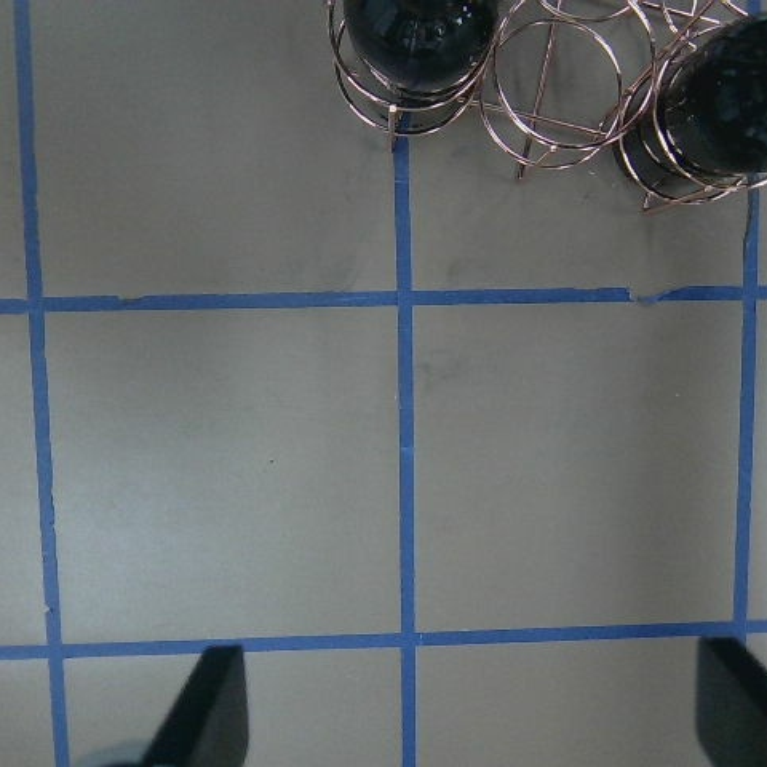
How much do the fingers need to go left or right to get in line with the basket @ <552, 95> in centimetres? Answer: The lateral shift required before the jaws line up with the basket @ <552, 95> is 8 cm to the right.
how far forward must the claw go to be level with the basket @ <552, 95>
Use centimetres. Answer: Only counting the approach direction, the basket @ <552, 95> is forward of the fingertip plane by 35 cm.
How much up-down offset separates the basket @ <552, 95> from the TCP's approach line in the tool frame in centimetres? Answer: Measured in the wrist cam image, the basket @ <552, 95>'s vertical distance from the end effector's aim line is 22 cm up.
